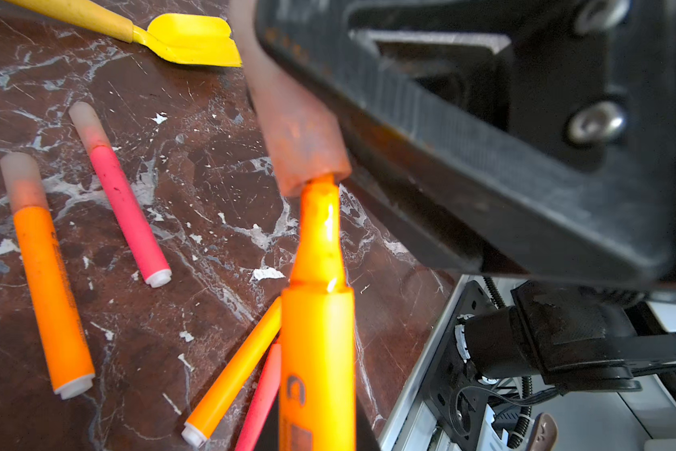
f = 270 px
If x-coordinates increased from the right edge toward the left edge, would the pink pen seen at (138, 233) have a lower x-coordinate than the pen cap seen at (25, 190)?
yes
If the image is rotated 180 degrees, which side of the pen cap seen at (25, 190) does the pink pen seen at (138, 233) end up on: right or left?
left
Moving sideways at a steady speed, the orange pen seen at (66, 349) would exit the picture quickest by heading which way, left or right?
left
